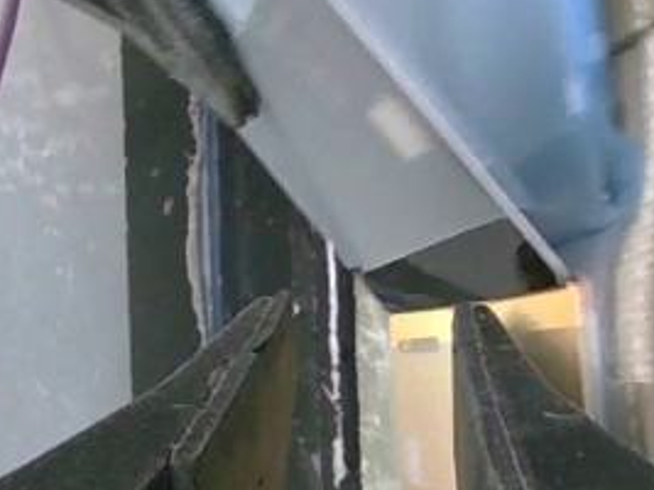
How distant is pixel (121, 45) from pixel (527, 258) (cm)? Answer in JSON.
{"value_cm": 32.2}
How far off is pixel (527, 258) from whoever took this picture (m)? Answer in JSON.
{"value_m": 0.129}
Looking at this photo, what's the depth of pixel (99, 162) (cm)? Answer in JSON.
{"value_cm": 43.6}
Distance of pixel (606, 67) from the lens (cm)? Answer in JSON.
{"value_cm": 12.5}
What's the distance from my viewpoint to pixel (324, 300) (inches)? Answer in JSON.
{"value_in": 13.1}
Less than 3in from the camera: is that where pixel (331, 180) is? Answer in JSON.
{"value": false}
